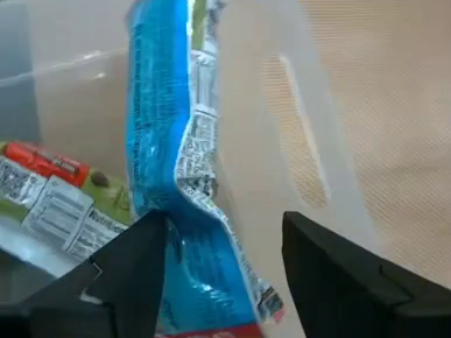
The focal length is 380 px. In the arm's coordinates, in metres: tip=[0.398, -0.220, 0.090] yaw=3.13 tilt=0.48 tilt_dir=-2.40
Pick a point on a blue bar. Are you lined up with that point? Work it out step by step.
Blue bar: at (176, 169)
Spot straight below the gripper: (224, 226)
Offset right in the picture: about -0.016 m
Offset up in the picture: about 0.018 m
Picture right, in the arm's axes = (cos(yaw), sin(yaw)) = (cos(3.13), sin(3.13)) = (-1.000, 0.012)
Picture up, in the arm's axes = (-sin(yaw), cos(yaw)) = (-0.012, -1.000)
Move = offset right * picture right + offset up * picture up = -0.016 * (-1.000, 0.012) + 0.018 * (-0.012, -1.000) = (0.016, -0.018) m
Target = tip + move = (0.398, -0.220) + (0.016, -0.018) = (0.414, -0.238) m
Distance to move = sqrt(0.016^2 + (-0.018)^2) = 0.024 m
Lined up (within 0.02 m)? 0.024 >= 0.02, so no
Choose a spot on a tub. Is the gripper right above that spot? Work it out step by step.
Tub: at (281, 99)
Spot straight below the gripper: (224, 226)
Offset right in the picture: about 0.072 m
Offset up in the picture: about 0.051 m
Picture right, in the arm's axes = (cos(yaw), sin(yaw)) = (cos(3.13), sin(3.13)) = (-1.000, 0.012)
Picture up, in the arm's axes = (-sin(yaw), cos(yaw)) = (-0.012, -1.000)
Move = offset right * picture right + offset up * picture up = 0.072 * (-1.000, 0.012) + 0.051 * (-0.012, -1.000) = (-0.073, -0.050) m
Target = tip + move = (0.398, -0.220) + (-0.073, -0.050) = (0.325, -0.270) m
Distance to move = sqrt((-0.073)^2 + (-0.050)^2) = 0.088 m
Lined up (within 0.02 m)? 0.088 >= 0.02, so no
